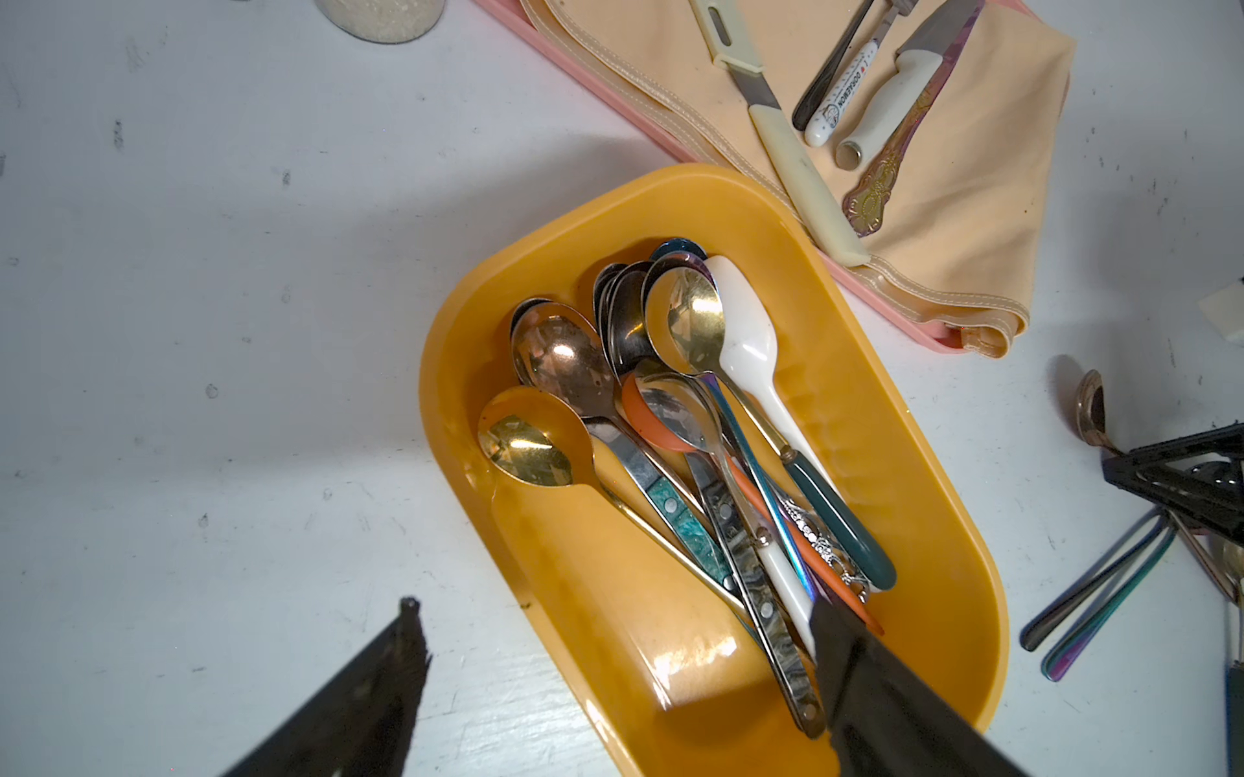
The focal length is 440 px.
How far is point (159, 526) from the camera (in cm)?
17.1
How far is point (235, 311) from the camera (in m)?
0.19
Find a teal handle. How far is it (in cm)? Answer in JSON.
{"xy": [862, 546], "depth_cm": 21.9}
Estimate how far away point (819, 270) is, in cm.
18.3
